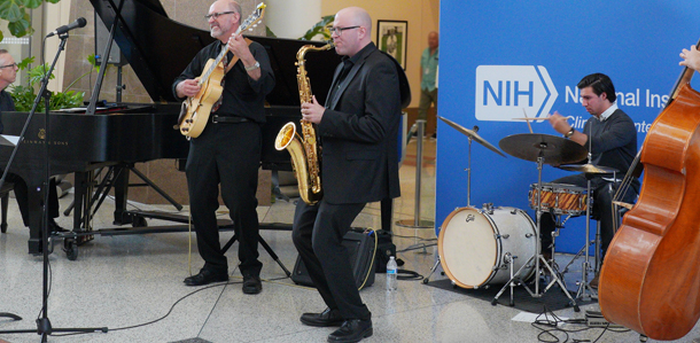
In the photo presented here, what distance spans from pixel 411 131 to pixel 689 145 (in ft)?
13.1

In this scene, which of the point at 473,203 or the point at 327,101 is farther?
the point at 473,203

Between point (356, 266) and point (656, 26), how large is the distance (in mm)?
2668

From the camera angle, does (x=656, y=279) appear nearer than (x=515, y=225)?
Yes

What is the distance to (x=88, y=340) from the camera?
4055 millimetres

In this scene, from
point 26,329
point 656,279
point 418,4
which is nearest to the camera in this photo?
point 656,279

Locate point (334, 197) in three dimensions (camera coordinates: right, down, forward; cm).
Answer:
(-7, 12, 389)

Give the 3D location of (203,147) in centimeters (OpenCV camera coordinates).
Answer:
(-84, -14, 495)

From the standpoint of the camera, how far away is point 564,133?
519 cm

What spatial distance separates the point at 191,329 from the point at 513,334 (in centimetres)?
160

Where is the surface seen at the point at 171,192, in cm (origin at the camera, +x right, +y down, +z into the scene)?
(-170, 20, 822)

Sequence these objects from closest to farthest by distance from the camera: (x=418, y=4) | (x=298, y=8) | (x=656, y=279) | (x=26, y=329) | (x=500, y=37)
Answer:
(x=656, y=279), (x=26, y=329), (x=500, y=37), (x=298, y=8), (x=418, y=4)

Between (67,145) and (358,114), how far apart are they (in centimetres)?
234

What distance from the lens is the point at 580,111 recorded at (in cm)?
603

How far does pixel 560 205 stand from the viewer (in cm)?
491

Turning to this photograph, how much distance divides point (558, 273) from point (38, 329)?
114 inches

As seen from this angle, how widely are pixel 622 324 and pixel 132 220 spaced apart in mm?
4168

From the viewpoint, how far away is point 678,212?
3485 mm

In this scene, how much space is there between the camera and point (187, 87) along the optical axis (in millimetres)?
4842

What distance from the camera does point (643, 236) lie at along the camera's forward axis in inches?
139

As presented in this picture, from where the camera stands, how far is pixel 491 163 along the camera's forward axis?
6350 millimetres

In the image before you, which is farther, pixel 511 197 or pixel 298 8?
pixel 298 8

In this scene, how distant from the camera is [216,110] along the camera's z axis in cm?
493
